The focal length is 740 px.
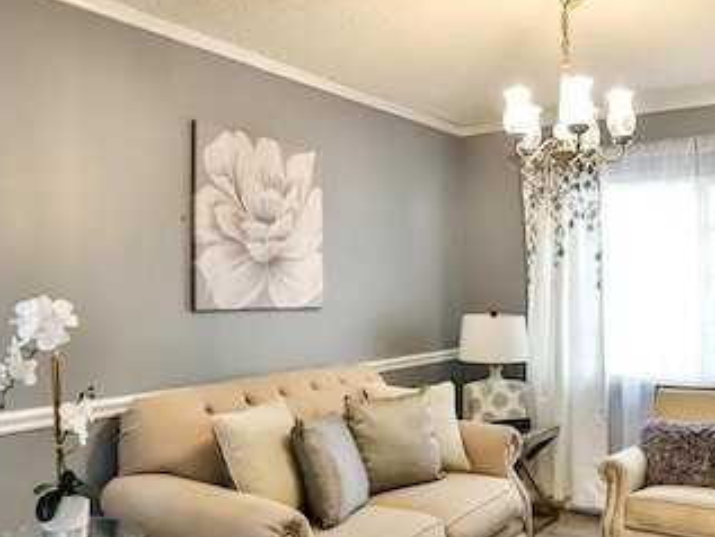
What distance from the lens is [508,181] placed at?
4936 millimetres

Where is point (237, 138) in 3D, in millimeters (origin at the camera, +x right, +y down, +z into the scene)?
(-535, -589, 3438)

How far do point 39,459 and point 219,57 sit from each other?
1833 millimetres

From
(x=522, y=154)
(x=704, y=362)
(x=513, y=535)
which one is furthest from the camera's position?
(x=704, y=362)

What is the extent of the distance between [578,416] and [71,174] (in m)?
3.16

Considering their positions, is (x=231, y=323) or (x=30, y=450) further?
(x=231, y=323)

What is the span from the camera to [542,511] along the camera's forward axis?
4.41 m

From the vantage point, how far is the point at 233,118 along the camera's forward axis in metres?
3.46

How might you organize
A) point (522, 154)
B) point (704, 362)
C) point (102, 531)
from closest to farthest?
point (102, 531), point (522, 154), point (704, 362)

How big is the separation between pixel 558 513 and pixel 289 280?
222cm

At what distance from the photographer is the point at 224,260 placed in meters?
3.37

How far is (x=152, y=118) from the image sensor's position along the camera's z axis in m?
3.11

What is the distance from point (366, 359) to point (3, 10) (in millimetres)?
2473

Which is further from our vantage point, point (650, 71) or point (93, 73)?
point (650, 71)

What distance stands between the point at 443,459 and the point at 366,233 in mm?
1410

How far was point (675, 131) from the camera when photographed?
4287 mm

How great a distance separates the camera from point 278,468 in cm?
276

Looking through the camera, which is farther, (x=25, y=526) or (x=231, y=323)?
(x=231, y=323)

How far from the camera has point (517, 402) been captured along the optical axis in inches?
173

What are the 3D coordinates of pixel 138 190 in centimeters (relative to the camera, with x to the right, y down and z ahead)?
(-86, -31, 305)

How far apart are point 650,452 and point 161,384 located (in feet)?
7.39

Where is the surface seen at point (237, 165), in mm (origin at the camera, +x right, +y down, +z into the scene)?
(-534, -465, 3434)

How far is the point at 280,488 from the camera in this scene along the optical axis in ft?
8.96
